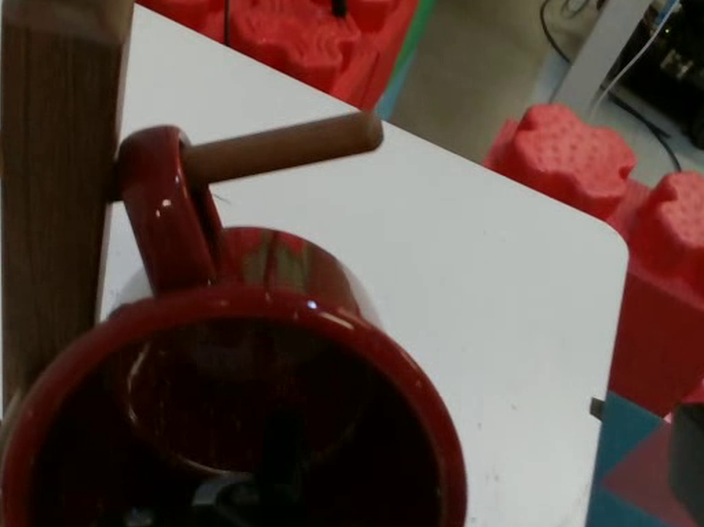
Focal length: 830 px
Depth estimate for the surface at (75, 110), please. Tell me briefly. Depth: 16.4 cm.
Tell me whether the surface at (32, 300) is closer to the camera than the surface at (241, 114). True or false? True
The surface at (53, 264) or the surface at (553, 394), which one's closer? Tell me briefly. It's the surface at (53, 264).
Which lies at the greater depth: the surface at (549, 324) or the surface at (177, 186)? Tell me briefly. Looks like the surface at (549, 324).
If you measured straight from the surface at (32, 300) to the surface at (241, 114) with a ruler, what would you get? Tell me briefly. Straight line: 44.8 cm.
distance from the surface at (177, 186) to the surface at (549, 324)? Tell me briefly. Close to 44.7 cm.
